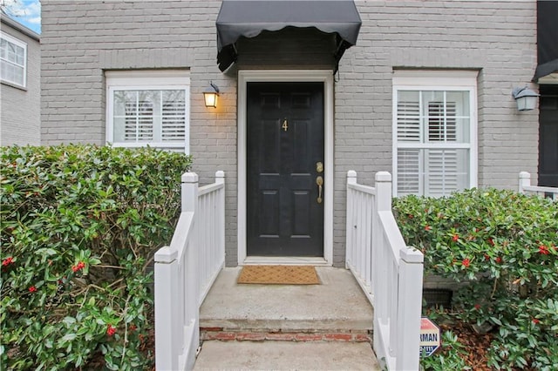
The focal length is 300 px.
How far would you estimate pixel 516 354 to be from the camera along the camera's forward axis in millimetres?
2168

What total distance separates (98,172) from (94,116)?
67.1 inches

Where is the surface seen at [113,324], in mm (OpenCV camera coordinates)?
(-1064, 895, 1900)

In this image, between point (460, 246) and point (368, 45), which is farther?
point (368, 45)

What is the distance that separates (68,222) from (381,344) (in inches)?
90.6

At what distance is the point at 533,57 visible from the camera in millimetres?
3420

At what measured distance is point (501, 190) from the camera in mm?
3229

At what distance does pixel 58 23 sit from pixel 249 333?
160 inches

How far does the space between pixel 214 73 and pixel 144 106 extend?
961mm

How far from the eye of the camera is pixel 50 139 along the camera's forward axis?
3465 millimetres

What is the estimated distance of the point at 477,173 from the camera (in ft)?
11.4

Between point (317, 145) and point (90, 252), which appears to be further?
point (317, 145)

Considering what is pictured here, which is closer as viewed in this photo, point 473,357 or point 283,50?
point 473,357

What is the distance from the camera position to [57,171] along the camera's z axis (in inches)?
83.2

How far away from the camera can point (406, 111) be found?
3506mm

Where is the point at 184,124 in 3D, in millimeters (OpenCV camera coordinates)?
(-1131, -735, 3527)

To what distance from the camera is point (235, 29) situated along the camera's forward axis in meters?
2.55

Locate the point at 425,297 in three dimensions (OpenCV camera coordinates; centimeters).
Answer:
(169, 130, 342)

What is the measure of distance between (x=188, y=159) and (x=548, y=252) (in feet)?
10.4

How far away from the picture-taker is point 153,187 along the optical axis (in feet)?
7.79

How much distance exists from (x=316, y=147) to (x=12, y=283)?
2.95 m
